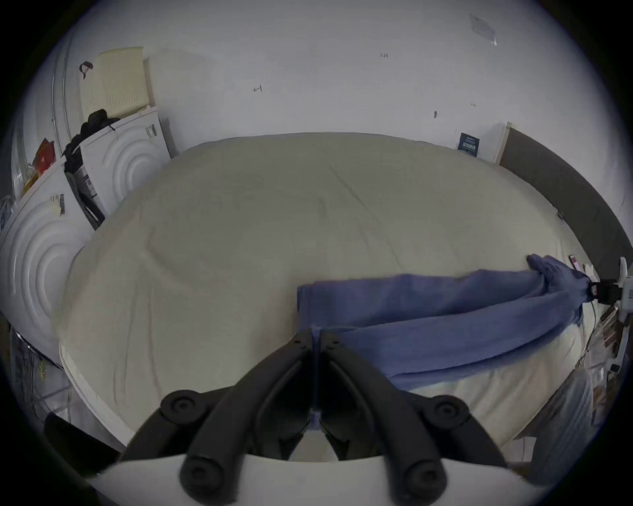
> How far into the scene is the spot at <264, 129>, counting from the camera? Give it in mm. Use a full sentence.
Looking through the camera, the spot at <264, 129> is about 857mm away.
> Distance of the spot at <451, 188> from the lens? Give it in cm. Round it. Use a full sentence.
The spot at <451, 188> is at a depth of 40cm.
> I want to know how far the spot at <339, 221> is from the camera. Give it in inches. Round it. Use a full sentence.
Looking through the camera, the spot at <339, 221> is about 12in away.
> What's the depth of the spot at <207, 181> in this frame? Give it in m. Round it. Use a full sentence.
In camera coordinates, the spot at <207, 181> has a depth of 0.44m.
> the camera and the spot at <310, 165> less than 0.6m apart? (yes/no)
Yes
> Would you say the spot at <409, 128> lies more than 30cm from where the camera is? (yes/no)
Yes
